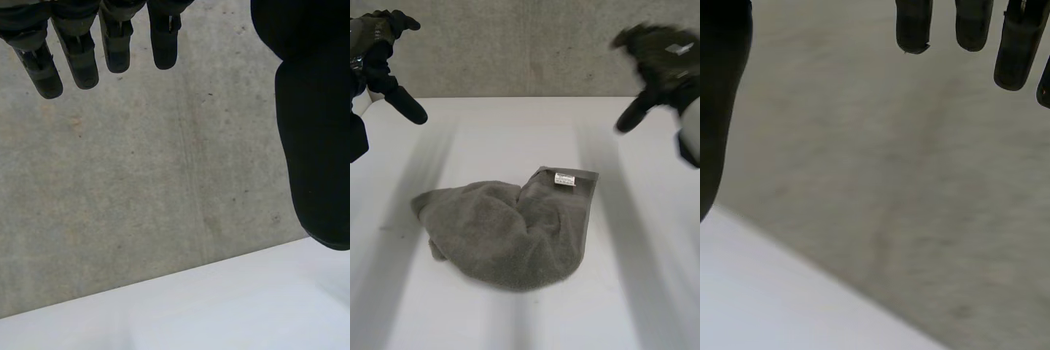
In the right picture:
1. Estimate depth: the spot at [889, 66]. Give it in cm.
About 71.3 cm
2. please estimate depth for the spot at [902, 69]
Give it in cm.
About 70.3 cm
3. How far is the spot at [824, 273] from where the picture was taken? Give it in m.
About 0.747 m
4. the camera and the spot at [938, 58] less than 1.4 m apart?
Yes
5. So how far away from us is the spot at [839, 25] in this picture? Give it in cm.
About 75.3 cm
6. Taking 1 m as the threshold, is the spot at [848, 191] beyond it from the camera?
No
